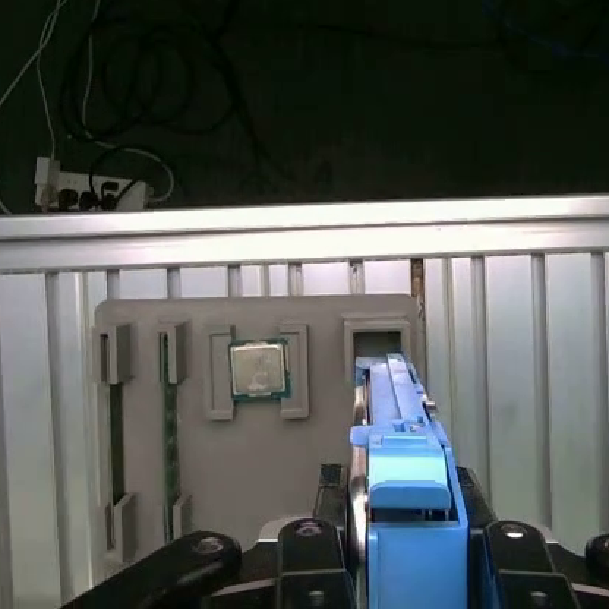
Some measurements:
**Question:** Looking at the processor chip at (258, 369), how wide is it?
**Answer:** The span of the processor chip at (258, 369) from edge to edge is 3.7 centimetres.

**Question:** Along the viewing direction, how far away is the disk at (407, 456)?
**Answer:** The z-distance from the camera to the disk at (407, 456) is 12.7 centimetres.

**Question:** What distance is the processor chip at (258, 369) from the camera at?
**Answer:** Relative to the camera, the processor chip at (258, 369) sits at a depth of 35.7 centimetres.

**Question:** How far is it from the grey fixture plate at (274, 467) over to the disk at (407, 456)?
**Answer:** The real-world distance between the grey fixture plate at (274, 467) and the disk at (407, 456) is approximately 26.8 centimetres.

